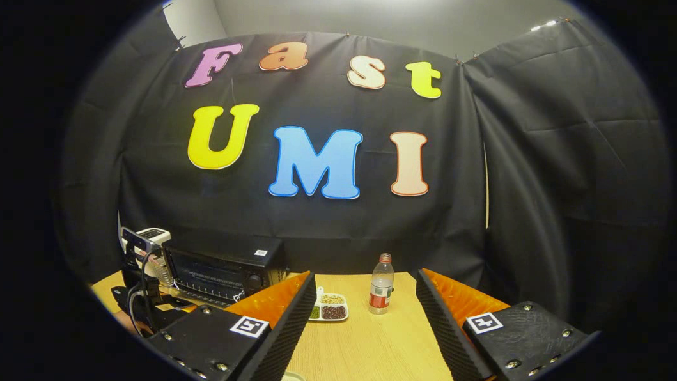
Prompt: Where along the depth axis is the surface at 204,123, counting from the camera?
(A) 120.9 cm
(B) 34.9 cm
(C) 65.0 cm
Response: (C)

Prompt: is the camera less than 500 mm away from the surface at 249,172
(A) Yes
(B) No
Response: (B)

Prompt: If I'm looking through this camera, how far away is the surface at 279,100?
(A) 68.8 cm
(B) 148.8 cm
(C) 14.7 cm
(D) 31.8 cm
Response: (A)

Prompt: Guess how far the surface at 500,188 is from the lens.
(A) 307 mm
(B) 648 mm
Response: (B)

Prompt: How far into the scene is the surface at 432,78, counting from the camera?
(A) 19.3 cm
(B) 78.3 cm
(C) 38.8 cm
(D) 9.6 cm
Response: (B)

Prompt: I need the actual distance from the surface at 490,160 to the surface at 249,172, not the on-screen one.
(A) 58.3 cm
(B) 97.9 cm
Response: (B)

